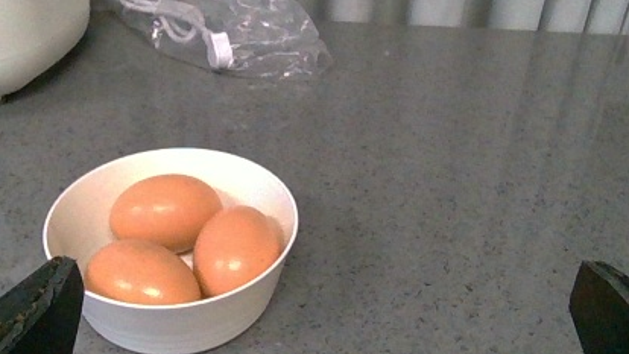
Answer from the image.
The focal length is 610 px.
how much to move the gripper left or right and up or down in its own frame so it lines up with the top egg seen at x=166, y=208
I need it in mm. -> In the gripper frame, pointing the fingers straight at the top egg seen at x=166, y=208 calls for a shift of 59 mm left and 112 mm down.
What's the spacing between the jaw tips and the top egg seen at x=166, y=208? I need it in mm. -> The fingertips are 213 mm from the top egg seen at x=166, y=208.
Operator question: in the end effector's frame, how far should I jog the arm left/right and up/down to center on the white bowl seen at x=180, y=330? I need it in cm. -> To line the gripper up with the white bowl seen at x=180, y=330 in its own frame, it should move 4 cm left and 12 cm down.
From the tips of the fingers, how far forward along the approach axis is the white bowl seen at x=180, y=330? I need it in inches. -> 4 in.
